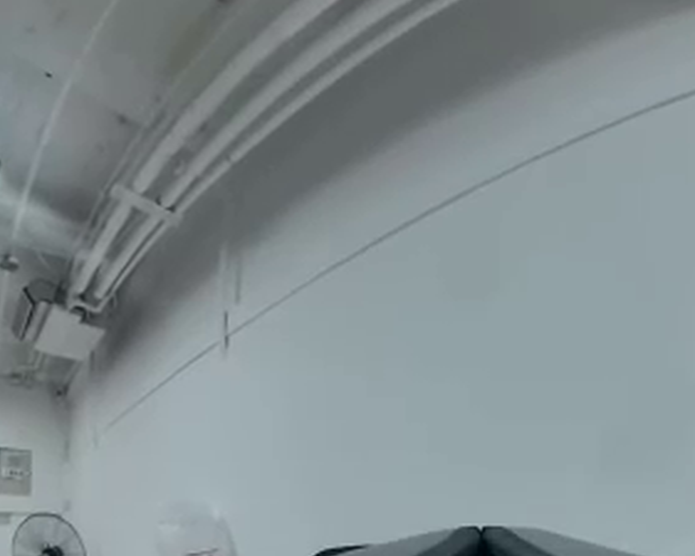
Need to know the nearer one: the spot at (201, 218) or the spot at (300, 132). The spot at (300, 132)
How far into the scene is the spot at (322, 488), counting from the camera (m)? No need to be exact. 1.2 m
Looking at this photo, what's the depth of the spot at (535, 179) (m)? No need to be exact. 1.0 m
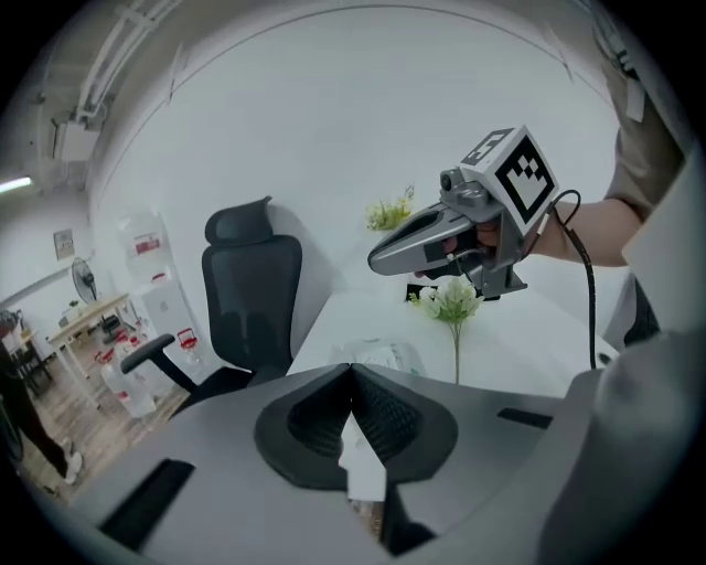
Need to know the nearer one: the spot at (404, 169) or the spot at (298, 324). The spot at (404, 169)
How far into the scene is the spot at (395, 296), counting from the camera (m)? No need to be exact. 0.6 m
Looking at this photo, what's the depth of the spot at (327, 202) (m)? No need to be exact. 0.6 m
